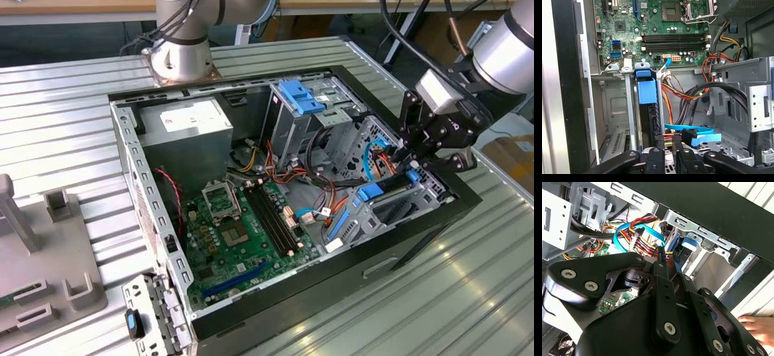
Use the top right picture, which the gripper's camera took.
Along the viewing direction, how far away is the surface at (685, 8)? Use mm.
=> 318
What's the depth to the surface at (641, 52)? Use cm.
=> 31
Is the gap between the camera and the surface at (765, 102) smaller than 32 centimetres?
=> Yes
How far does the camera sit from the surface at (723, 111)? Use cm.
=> 30
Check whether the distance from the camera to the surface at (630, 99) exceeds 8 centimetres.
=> Yes
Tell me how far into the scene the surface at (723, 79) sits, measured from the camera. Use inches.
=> 12
